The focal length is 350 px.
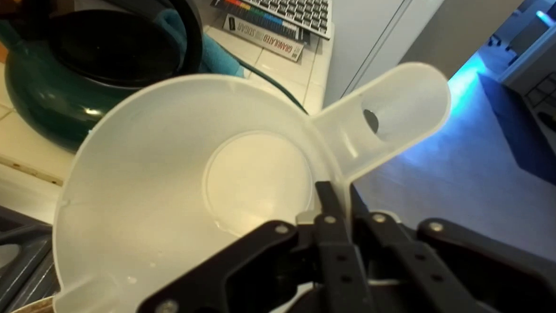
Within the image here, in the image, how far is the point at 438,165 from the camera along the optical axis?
255.4 cm

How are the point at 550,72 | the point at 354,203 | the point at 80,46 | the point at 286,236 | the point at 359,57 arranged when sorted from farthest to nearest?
the point at 550,72
the point at 359,57
the point at 80,46
the point at 354,203
the point at 286,236

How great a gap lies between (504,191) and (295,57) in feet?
8.577

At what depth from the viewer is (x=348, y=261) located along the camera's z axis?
0.096 meters

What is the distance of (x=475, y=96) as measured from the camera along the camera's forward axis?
379.0 cm

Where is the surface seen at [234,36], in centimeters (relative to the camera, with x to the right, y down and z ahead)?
(-8.9, -24.8, 72.0)

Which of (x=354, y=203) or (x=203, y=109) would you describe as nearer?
(x=354, y=203)

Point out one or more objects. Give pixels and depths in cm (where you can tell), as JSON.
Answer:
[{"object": "green kettle", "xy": [39, 97], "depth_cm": 35.2}, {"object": "white jug", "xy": [172, 144], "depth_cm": 19.8}, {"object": "counter", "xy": [29, 144], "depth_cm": 38.5}, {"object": "handle", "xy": [404, 106]}]

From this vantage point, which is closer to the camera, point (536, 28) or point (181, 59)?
point (181, 59)

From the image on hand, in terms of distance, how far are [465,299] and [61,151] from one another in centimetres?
43.0

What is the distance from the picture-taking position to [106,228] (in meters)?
0.190

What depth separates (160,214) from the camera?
204mm

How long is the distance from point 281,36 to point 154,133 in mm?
577

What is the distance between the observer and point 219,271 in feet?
0.321

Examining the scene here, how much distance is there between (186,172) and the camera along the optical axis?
0.207 meters

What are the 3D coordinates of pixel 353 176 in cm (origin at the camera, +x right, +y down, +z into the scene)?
(3.6, 1.0, 16.7)

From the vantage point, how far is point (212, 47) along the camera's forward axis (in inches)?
19.00

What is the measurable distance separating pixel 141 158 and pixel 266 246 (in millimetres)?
116
